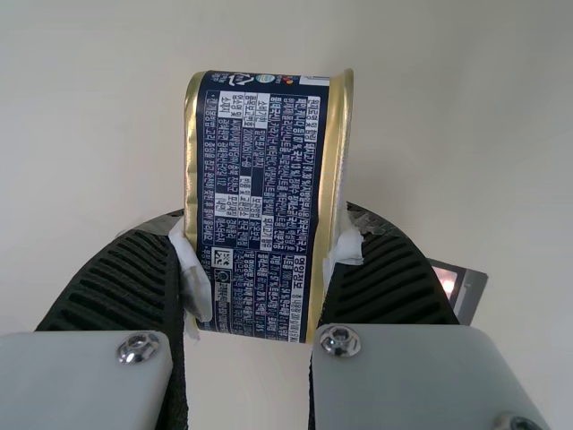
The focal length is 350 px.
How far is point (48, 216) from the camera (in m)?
0.208
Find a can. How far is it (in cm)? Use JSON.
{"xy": [267, 134], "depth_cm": 9.4}
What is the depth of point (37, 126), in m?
0.198
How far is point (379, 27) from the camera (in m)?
0.197
